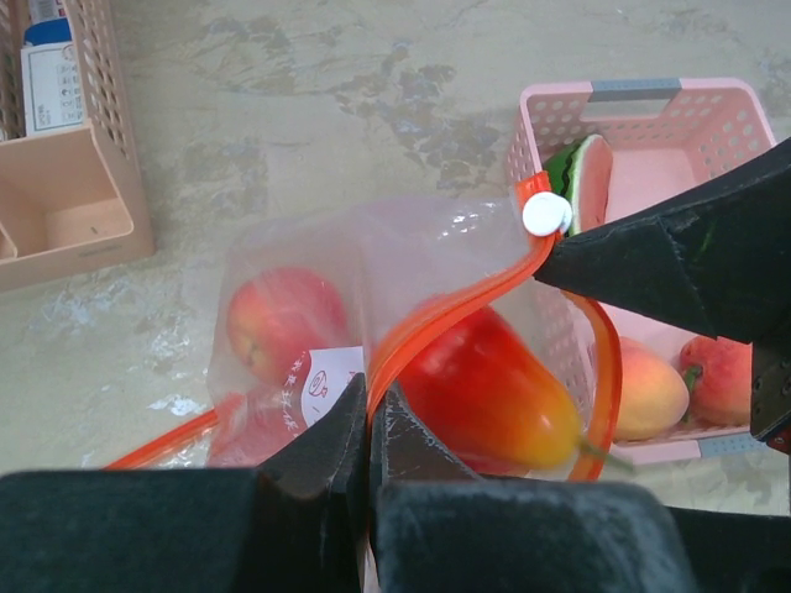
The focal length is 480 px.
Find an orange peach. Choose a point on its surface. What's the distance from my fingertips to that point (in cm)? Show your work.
Where the fingertips would meet: at (375, 381), depth ≈ 14.8 cm
Orange peach: at (655, 395), depth ≈ 32.2 cm
Ahead = object depth − fingertip depth = 32.2 − 14.8 = 17.4 cm
Right of the fingertips ≈ 17.9 cm
Down from the fingertips ≈ 3.9 cm
Total distance = √(ahead² + right² + down²) = √(17.4² + 17.9² + 3.9²) = 25.3 cm
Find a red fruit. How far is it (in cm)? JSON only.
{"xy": [714, 365], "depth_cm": 36.3}
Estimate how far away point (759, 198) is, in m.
0.129
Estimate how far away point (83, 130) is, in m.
0.333
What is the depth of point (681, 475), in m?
0.382
